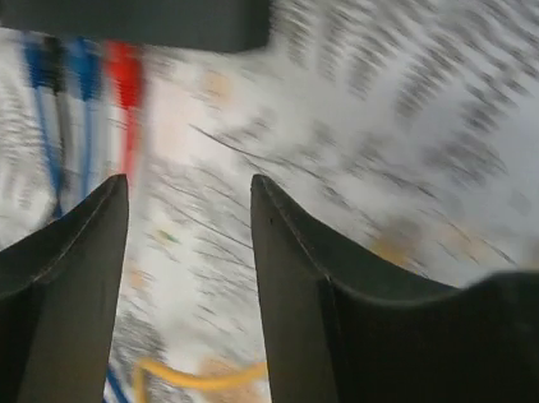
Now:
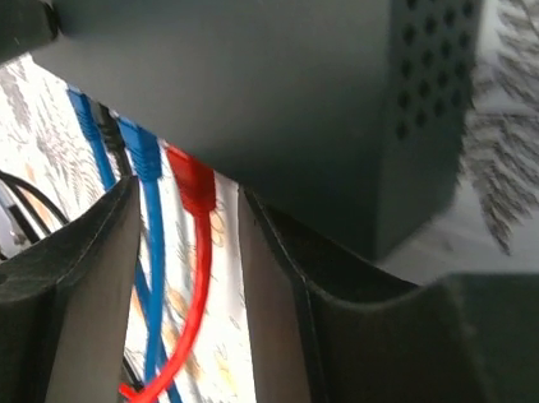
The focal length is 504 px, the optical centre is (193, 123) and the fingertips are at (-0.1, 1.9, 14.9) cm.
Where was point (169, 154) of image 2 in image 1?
[109, 67]
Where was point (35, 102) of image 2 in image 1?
out of view
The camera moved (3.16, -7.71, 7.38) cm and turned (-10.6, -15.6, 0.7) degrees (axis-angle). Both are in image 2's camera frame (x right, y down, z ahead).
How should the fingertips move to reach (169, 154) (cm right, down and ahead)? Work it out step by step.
In image 1: (109, 67)
Lens distortion: small
With the camera's turn undone = (109, 67) rotated by (10.6, 15.6, -0.7) degrees = (246, -30)
Parallax in y = -30 - 154 = -184 px
Pixels from centre = -30 - 123 = -153 px
Depth = (focal length × move down - pixels from centre × move ahead) / parallax = (504 × (-7.71) - (-153) × 7.38) / (-184) = (-3885.84 - (-1129.14)) / (-184) = -2756.7 / (-184) = 15.0 cm
Right of the camera = (x - centre x) × depth / focal length = (169 - 193) × 15.0 / 504 = -0.7 cm
Down from the camera = (y - centre y) × depth / focal length = (154 - 123) × 15.0 / 504 = 0.9 cm
Offset = (right, down, depth) - fingertips = (-0.7, 0.9, 15.0) - (-0.1, 1.9, 14.9) = (-0.6, -1.0, 0.1) cm
If I closed now, would that point be between the fingertips? maybe
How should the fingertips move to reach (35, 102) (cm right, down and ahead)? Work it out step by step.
In image 1: out of view, so can't triangulate
Depth ≈ 31.9 cm
Right of the camera = (x - centre x) × depth / focal length = (35 - 193) × 31.9 / 504 = -10.0 cm
Down from the camera = (y - centre y) × depth / focal length = (102 - 123) × 31.9 / 504 = -1.3 cm
Offset = (right, down, depth) - fingertips = (-10.0, -1.3, 31.9) - (-0.1, 1.9, 14.9) = (-9.9, -3.2, 17.0) cm
If I closed now, would that point be between the fingertips? no
